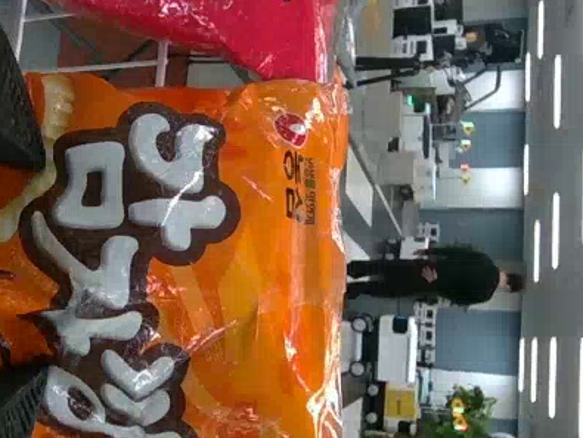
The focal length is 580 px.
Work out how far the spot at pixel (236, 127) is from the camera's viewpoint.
6.8 in, roughly.

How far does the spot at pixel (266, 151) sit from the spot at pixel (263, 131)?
My estimate is 0.2 in.

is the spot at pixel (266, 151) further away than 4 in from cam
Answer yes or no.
yes

